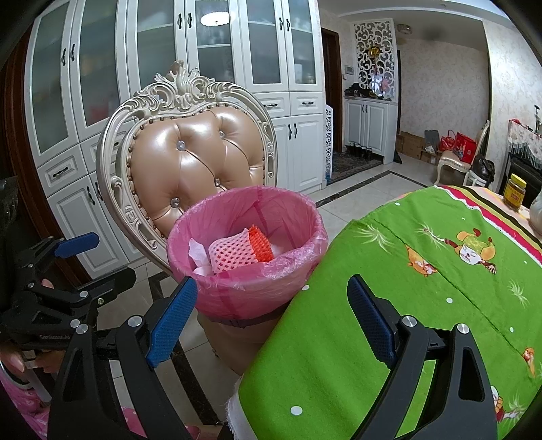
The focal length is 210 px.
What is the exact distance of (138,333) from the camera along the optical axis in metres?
0.062

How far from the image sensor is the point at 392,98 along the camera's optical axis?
2.338 m

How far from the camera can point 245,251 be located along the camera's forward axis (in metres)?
0.320

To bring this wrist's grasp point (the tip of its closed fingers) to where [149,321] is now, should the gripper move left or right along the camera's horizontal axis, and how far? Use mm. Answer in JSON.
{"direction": "left", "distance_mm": 53}

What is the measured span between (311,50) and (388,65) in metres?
1.837

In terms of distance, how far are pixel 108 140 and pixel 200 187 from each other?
244mm

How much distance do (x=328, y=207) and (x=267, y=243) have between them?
1.607m

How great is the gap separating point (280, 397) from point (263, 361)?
43mm

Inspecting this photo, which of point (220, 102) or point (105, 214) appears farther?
point (105, 214)

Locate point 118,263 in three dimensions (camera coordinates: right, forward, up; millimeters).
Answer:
(-1151, 1223, -294)

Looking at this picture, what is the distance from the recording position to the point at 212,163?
18.65 inches

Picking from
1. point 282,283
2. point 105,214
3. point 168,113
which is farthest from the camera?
point 105,214

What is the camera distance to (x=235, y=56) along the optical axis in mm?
1055

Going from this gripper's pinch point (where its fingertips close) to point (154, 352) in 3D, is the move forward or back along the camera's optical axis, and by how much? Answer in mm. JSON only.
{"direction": "back", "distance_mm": 71}

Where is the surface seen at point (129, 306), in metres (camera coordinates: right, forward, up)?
(-0.925, 1.036, -0.531)

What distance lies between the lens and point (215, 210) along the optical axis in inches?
15.53

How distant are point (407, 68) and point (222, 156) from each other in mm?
4218

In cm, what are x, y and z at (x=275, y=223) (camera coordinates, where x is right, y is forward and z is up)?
(0.6, 42.6, 0.0)

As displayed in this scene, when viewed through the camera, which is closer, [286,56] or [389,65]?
[286,56]

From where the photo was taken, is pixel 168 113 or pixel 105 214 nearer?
pixel 168 113

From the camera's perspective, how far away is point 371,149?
9.314 feet

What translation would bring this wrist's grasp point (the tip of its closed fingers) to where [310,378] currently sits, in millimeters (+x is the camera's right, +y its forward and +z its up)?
(34, 25, -108)

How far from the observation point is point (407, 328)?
6.0cm

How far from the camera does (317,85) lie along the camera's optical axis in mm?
1515

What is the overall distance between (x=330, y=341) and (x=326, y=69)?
340.9 centimetres

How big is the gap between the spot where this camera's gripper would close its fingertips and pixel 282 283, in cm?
10.1

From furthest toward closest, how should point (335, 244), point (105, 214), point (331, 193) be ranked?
point (331, 193)
point (105, 214)
point (335, 244)
